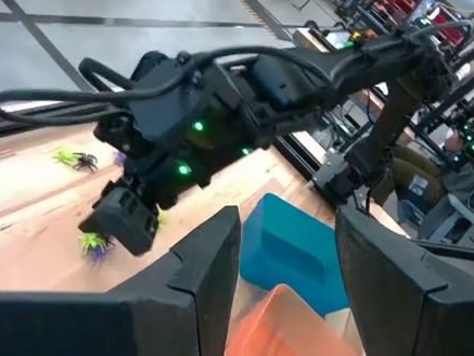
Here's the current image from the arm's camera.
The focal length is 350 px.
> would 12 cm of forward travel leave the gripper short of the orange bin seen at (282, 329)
Yes
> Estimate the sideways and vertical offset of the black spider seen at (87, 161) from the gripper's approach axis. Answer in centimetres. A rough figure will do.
Left by 24 cm, down by 10 cm
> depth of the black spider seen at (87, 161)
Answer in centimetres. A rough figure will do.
47 cm
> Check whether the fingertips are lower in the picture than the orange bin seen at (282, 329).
No
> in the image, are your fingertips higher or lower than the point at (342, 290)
Higher
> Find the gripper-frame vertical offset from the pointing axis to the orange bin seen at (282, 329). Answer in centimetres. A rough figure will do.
Down by 30 cm
